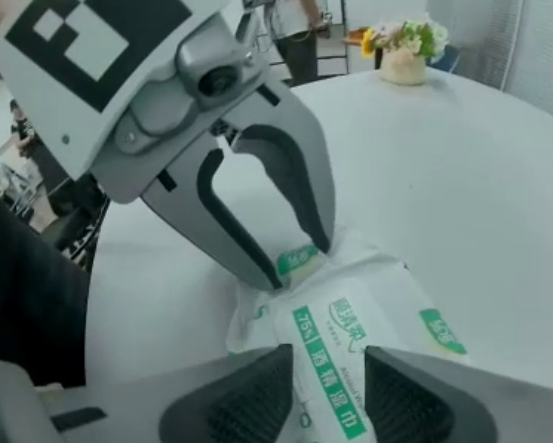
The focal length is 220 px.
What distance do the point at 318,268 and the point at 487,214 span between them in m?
0.211

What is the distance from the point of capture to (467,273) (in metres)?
0.151

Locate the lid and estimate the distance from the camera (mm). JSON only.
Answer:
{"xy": [323, 329], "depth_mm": 120}

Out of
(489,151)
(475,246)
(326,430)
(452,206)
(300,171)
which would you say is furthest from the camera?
(489,151)

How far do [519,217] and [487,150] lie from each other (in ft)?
0.499

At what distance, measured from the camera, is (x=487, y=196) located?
0.198 meters

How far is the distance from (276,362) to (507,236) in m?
0.256

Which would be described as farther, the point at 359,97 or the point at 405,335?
the point at 359,97

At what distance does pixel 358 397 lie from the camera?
0.297ft

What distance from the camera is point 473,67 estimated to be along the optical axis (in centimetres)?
128.5

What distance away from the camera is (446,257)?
16.8cm

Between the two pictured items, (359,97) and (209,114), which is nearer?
(209,114)

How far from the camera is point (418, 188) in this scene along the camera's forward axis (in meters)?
0.234

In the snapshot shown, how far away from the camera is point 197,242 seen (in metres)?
0.125

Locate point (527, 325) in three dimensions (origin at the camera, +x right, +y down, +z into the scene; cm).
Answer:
(20.5, 8.4, 10.2)

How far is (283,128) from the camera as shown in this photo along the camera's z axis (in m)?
0.125

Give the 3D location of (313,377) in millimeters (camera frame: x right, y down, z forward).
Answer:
(17, 86, 106)

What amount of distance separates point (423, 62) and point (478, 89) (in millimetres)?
202
